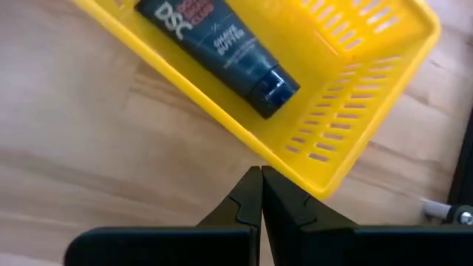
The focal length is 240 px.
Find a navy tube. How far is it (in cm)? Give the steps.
Location: (222, 40)
Opposite edges: (201, 65), (240, 19)
Size in the image = √((240 − 201)² + (65 − 19)²) = 60 px
Actual size ≈ 3.4 cm
Distance = focal length × actual size ÷ size in the image = 240 × 3.4 ÷ 60 = 13.6 cm
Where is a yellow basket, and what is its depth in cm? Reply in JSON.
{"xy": [347, 104], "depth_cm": 13.9}
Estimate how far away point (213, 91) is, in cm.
15.2
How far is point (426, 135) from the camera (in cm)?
19.9
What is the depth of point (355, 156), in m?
0.114
